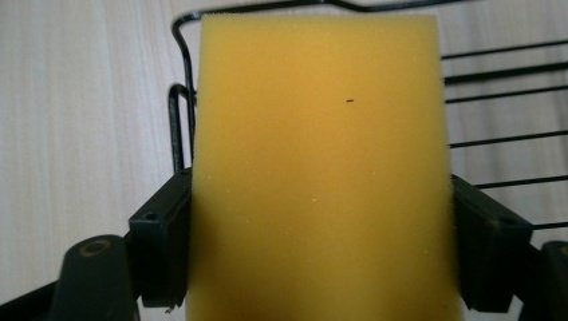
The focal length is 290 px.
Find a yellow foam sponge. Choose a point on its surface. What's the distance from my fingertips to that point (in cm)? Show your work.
Where the fingertips would meet: pixel (306, 177), depth ≈ 11.2 cm
Yellow foam sponge: pixel (322, 230), depth ≈ 6.5 cm
Ahead = object depth − fingertip depth = 6.5 − 11.2 = -4.7 cm
Right of the fingertips ≈ 0.0 cm
Down from the fingertips ≈ 0.9 cm
Straight-line distance = √(ahead² + right² + down²) = √((-4.7)² + 0.0² + 0.9²) = 4.8 cm
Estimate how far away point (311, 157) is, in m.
0.07
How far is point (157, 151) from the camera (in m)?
0.16
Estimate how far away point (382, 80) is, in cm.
6.9
